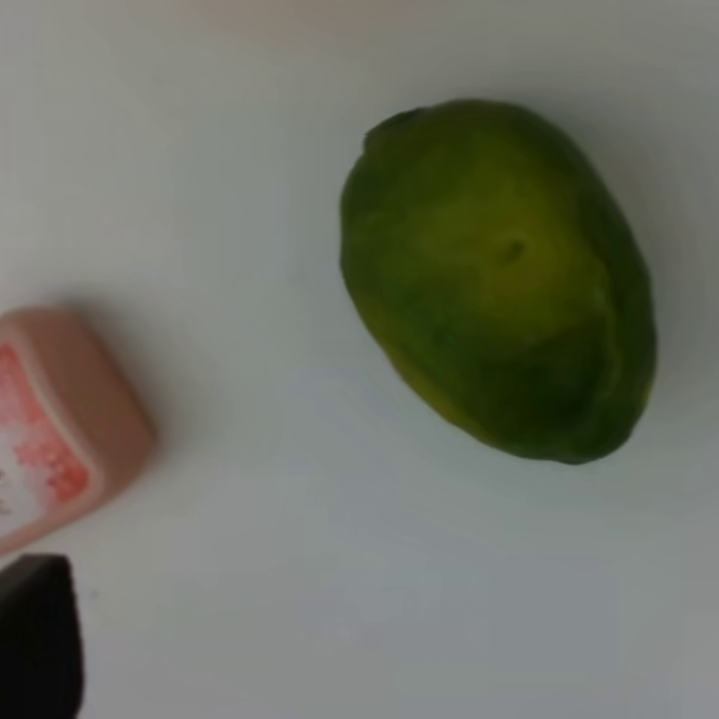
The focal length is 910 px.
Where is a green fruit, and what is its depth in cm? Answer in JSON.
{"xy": [499, 280], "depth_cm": 18.4}
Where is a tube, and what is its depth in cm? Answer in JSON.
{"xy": [12, 447], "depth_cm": 23.2}
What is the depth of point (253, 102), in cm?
24.6
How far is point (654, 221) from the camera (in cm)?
23.5
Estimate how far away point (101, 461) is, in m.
0.235
